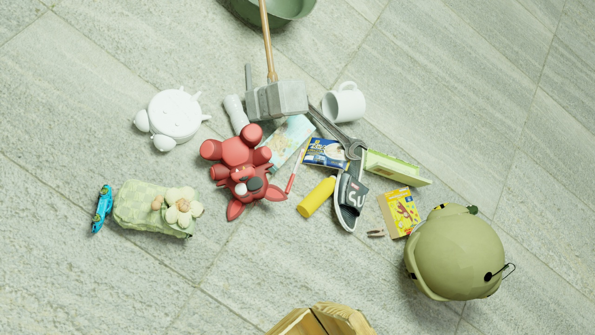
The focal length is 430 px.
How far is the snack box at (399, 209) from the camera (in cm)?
120.3
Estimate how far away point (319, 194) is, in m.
1.099
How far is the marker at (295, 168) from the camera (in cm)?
113.2
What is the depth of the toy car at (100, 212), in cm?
90.5
